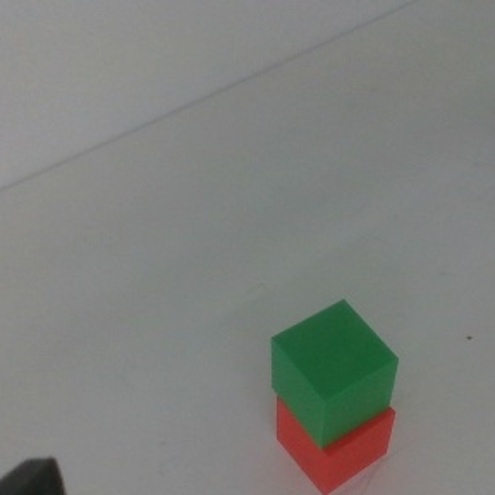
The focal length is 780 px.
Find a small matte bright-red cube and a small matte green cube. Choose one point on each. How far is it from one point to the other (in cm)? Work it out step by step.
Small matte bright-red cube: at (332, 463), depth ≈ 44.6 cm
Small matte green cube: at (332, 361), depth ≈ 40.6 cm
Gap in the image plane ≈ 6.1 cm
Depth gap = 44.6 - 40.6 = 4.0 cm
Total distance = sqrt(gap in the image plane^2 + depth gap^2) = sqrt(6.1^2 + 4.0^2) = 7.3 cm
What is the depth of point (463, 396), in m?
0.521
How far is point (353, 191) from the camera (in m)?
0.648
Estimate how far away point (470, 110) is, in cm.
70.8
